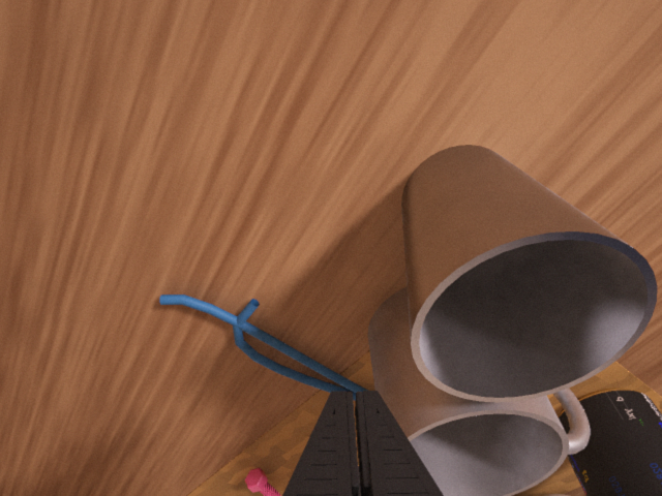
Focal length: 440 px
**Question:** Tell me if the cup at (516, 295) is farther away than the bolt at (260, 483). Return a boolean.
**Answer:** false

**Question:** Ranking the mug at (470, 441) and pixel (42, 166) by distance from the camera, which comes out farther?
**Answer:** the mug at (470, 441)

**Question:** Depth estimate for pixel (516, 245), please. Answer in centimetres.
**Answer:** approx. 13.0 cm

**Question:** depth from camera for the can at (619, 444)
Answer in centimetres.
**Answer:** approx. 29.5 cm

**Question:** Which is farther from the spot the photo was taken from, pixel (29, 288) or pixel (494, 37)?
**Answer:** pixel (29, 288)

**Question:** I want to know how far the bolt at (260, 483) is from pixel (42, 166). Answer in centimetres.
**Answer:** approx. 29.5 cm

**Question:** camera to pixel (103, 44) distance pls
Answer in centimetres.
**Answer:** approx. 18.0 cm

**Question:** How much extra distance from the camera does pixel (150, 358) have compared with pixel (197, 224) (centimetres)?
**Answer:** approx. 6.0 cm

